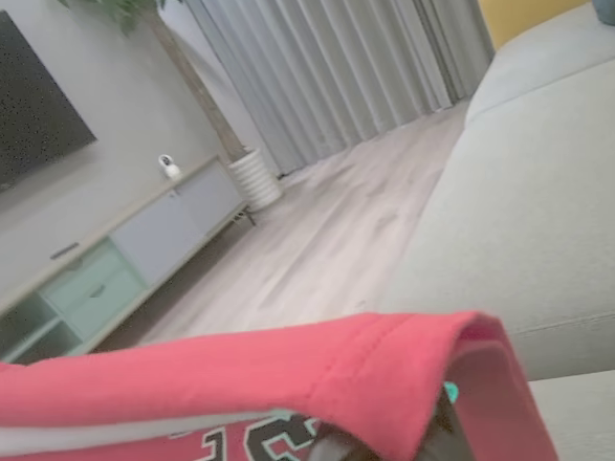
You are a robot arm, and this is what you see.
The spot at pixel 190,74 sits 3.67 metres from the camera.
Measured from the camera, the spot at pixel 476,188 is 1.00 metres away.
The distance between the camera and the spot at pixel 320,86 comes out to 4.05 metres.
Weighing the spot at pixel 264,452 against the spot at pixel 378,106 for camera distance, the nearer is the spot at pixel 264,452.
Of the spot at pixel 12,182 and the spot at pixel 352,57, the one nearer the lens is the spot at pixel 12,182.
